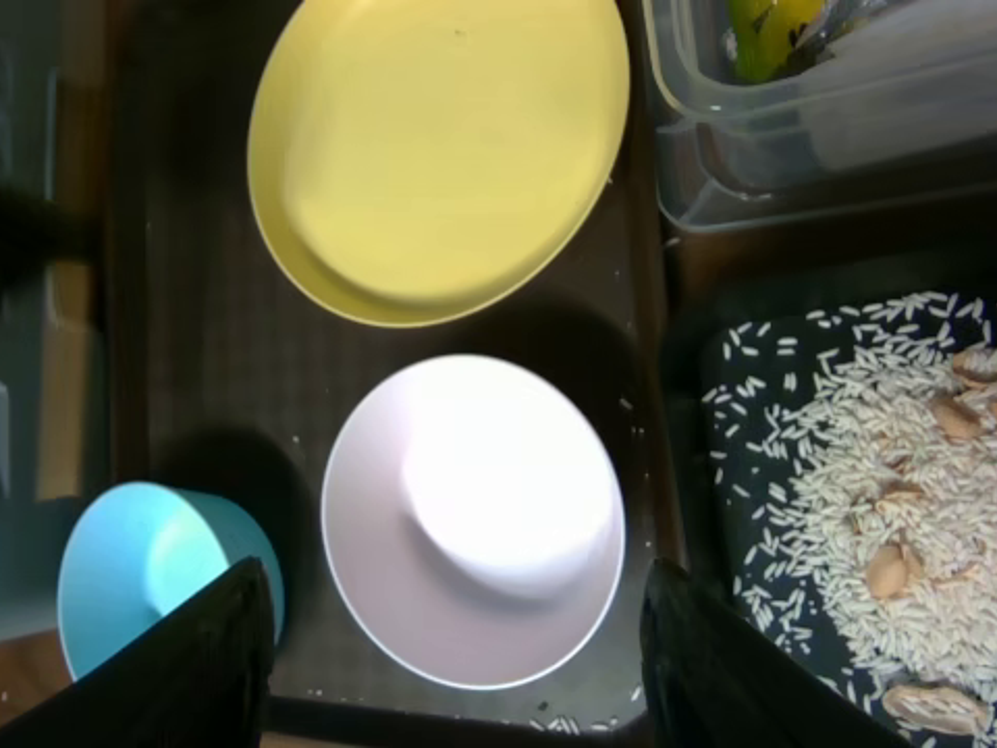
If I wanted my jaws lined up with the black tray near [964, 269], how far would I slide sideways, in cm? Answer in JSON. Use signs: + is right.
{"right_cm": 17.0}
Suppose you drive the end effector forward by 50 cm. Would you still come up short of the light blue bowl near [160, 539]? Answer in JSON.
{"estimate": false}
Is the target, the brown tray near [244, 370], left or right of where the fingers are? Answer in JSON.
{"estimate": "left"}
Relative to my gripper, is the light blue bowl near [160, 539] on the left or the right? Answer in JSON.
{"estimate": "left"}
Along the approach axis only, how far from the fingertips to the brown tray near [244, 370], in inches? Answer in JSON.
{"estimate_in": 9.7}
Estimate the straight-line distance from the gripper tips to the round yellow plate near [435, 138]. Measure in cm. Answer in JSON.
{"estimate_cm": 25.7}
